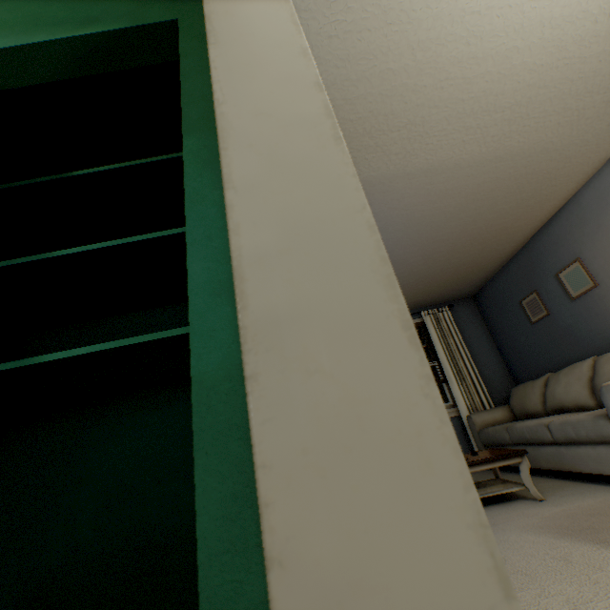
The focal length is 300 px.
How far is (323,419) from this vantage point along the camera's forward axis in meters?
0.38

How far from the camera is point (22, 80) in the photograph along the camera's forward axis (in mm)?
1141

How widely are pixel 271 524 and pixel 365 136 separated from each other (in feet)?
7.52

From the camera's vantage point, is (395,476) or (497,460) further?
(497,460)

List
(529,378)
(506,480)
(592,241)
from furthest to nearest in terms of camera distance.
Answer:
(529,378) → (592,241) → (506,480)

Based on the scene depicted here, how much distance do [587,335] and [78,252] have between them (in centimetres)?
452

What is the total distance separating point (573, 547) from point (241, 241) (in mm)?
2169

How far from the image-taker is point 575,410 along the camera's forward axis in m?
3.07

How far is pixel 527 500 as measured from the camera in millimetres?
2369

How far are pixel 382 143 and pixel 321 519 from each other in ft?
7.74

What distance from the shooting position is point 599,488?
2293 millimetres

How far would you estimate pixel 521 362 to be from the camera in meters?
4.43

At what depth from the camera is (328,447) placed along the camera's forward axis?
36cm

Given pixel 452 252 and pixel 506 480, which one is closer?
pixel 506 480

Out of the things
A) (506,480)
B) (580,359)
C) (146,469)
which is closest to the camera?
(146,469)

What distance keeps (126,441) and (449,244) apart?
3.62 meters

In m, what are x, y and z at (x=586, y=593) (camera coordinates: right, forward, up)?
(1.05, 1.14, -1.08)

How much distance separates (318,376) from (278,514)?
16cm

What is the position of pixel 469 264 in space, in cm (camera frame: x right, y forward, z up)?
(225, 418, 55)

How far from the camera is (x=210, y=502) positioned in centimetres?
45

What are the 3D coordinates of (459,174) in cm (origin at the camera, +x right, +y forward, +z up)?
(132, 260, 111)

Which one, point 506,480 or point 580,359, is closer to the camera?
point 506,480

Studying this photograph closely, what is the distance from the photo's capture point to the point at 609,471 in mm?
2252
